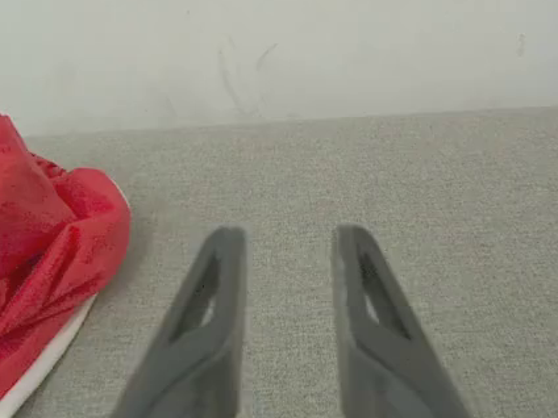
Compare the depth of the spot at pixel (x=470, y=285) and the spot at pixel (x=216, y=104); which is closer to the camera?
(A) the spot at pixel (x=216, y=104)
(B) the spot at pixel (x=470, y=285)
B
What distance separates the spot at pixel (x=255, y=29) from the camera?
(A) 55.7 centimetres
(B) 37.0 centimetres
A
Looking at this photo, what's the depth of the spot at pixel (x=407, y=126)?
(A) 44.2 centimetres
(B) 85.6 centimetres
A
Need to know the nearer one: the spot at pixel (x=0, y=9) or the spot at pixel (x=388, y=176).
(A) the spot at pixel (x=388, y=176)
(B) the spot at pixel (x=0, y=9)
A
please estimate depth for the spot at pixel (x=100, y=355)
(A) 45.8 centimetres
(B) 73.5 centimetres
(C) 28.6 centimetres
C
